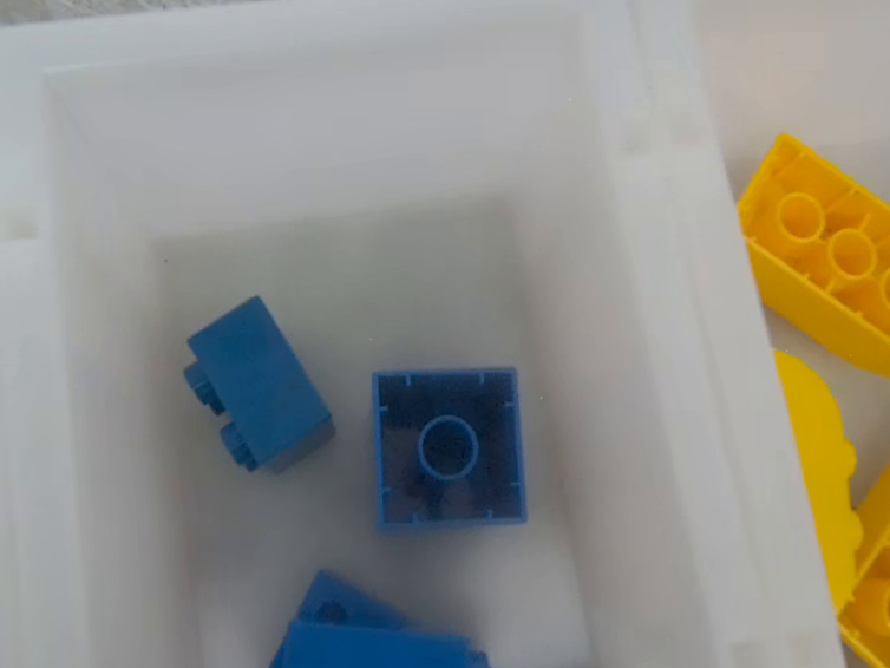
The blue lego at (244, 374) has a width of 2cm.
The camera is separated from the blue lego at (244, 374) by 18cm.
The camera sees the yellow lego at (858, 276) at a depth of 20cm.
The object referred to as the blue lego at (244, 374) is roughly 3cm long.
